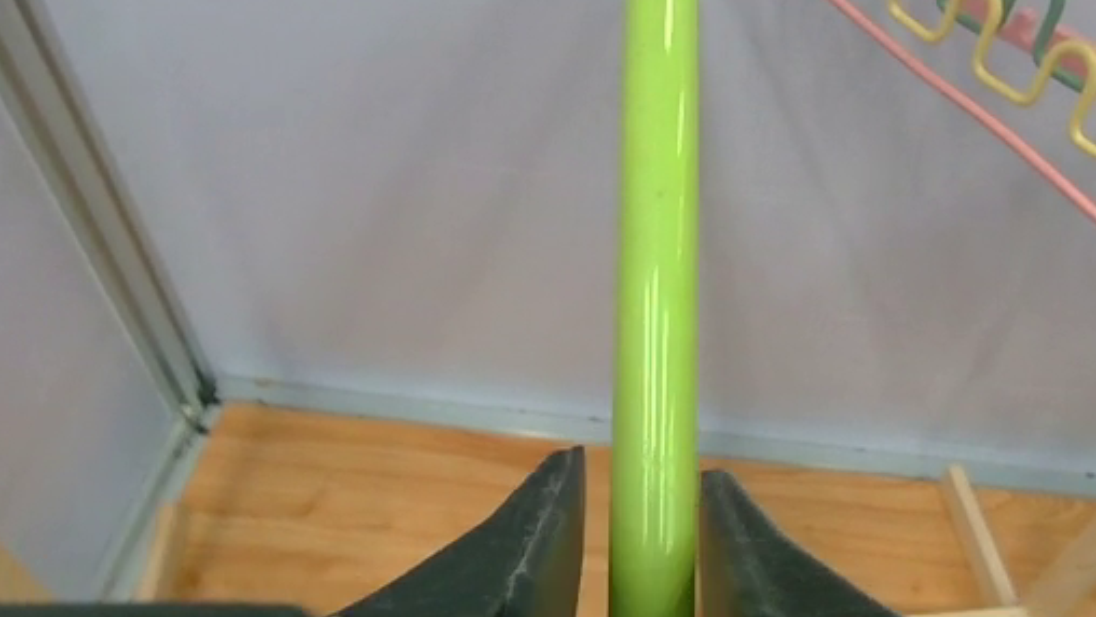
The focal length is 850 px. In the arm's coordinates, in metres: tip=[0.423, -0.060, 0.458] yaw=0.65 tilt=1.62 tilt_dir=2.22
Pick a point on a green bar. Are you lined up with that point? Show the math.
Green bar: at (656, 303)
Spot straight below the gripper: (638, 481)
Gap right in the picture ≈ -0.001 m
Gap up in the picture ≈ -0.002 m
Picture right, in the arm's axes = (cos(yaw), sin(yaw)) = (cos(0.65), sin(0.65)) = (0.796, 0.605)
Picture up, in the arm's axes = (-sin(yaw), cos(yaw)) = (-0.605, 0.796)
Move = gap right · picture right + gap up · picture up = -0.001 · (0.796, 0.605) + (-0.002) · (-0.605, 0.796) = (0.000, -0.002) m
New position = tip + move = (0.423, -0.060) + (0.000, -0.002) = (0.423, -0.062) m
Distance to move = √(0.000² + (-0.002)²) = 0.002 m
Lined up (within 0.02 m)? 0.002 < 0.02, so yes
